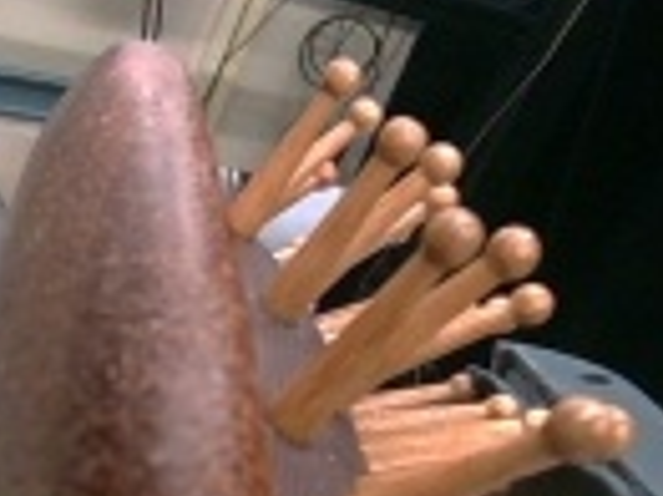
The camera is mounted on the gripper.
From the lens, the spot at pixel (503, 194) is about 4.6 feet away.
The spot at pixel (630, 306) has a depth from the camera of 4.8 feet.
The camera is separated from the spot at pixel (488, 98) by 4.5 feet.
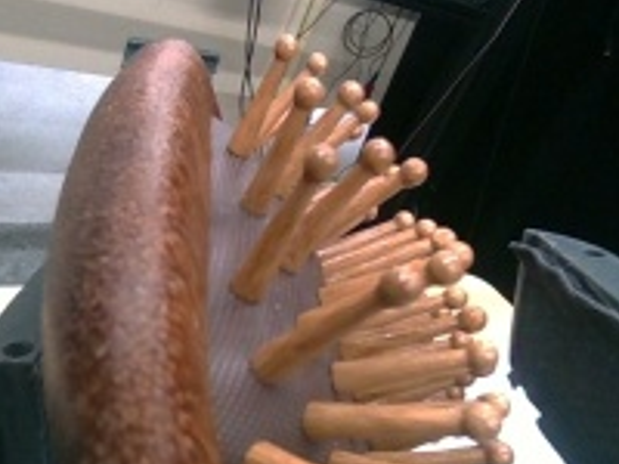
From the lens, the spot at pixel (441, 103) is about 4.4 feet away.
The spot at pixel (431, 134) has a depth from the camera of 4.5 feet.
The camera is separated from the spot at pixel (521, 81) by 4.4 feet.
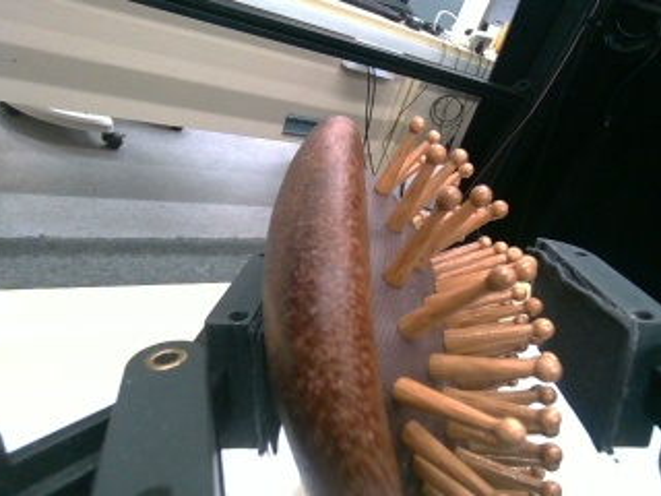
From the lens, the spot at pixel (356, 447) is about 0.2 feet away.
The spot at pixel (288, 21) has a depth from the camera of 2.9 feet.
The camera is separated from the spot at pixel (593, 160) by 4.1 feet.
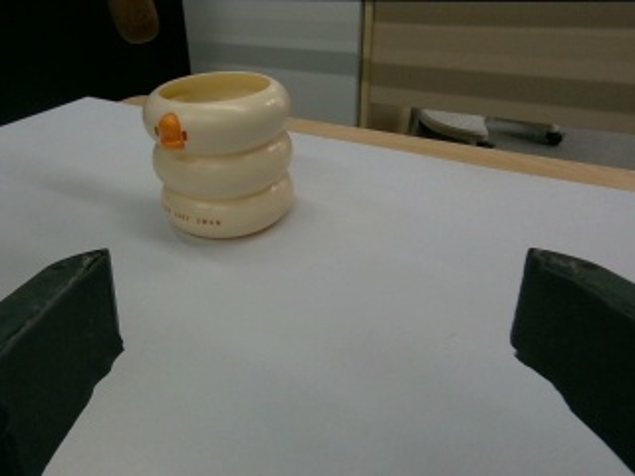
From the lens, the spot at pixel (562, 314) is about 0.3 feet away.
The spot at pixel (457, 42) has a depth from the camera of 4.4 feet.
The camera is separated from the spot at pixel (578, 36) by 3.9 feet.
